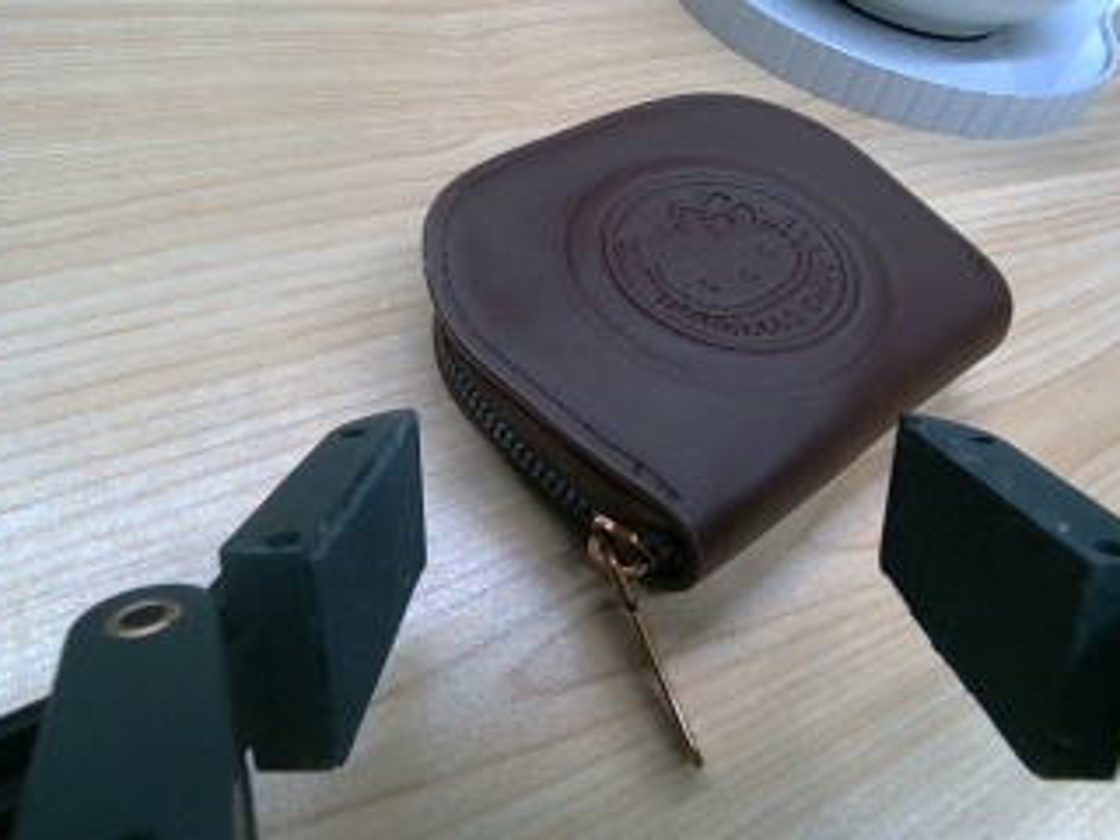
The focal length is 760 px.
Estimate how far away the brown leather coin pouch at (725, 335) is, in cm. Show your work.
Real size: about 8.3 cm
Opposite edges: (563, 134), (836, 472)
Size in pixels = sqrt((836 - 563)^2 + (472 - 134)^2) = 434 px
Distance from the camera = focal length * real size / size in pixels = 760 * 8.3 / 434 = 14.5 cm
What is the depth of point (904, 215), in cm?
15.8
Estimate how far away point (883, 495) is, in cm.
15.1
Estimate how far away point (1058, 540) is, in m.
0.068
